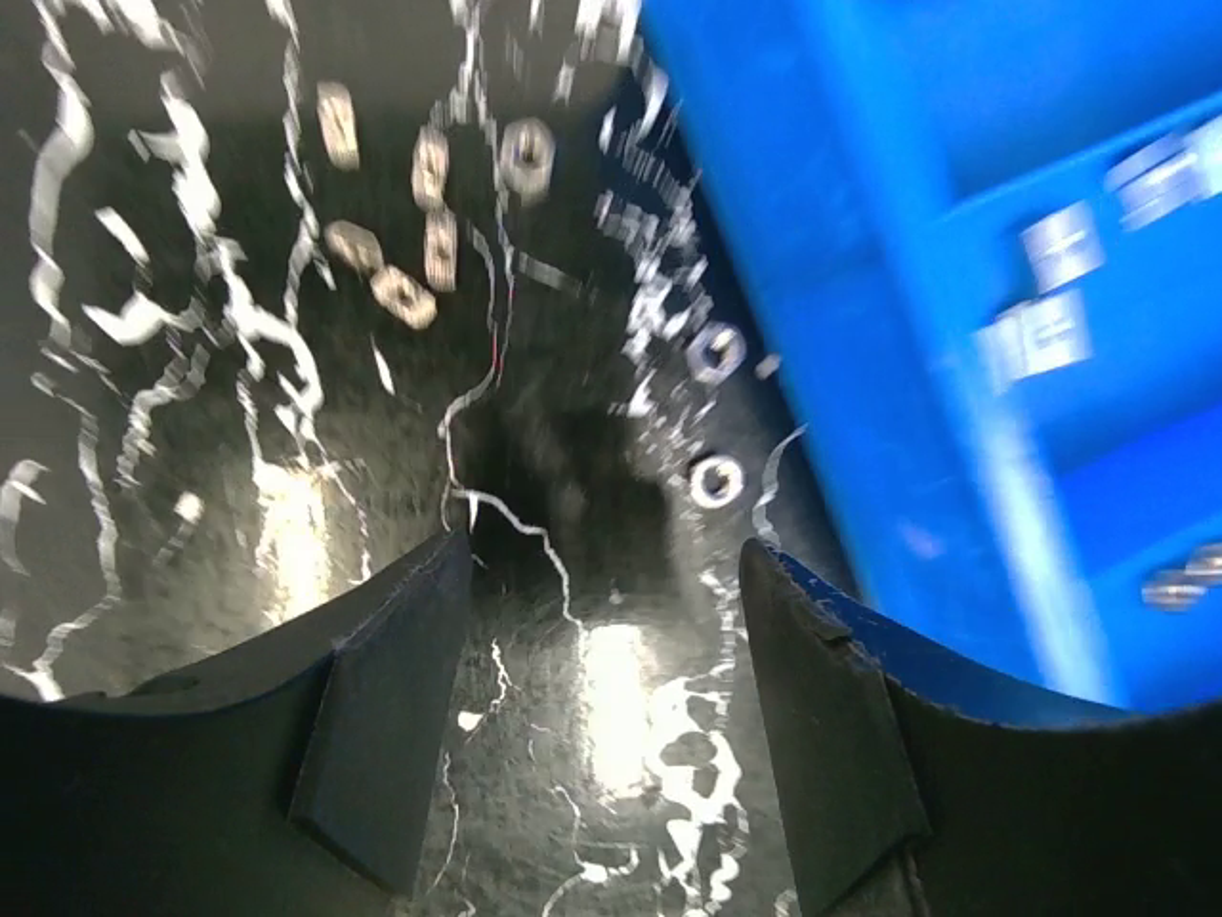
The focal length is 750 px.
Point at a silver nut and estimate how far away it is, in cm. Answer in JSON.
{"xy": [718, 348], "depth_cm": 20.1}
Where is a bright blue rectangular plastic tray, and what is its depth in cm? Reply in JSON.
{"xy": [881, 142], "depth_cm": 11.7}
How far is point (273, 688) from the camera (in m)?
0.072
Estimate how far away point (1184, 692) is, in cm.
22.4
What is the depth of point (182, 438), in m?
0.184
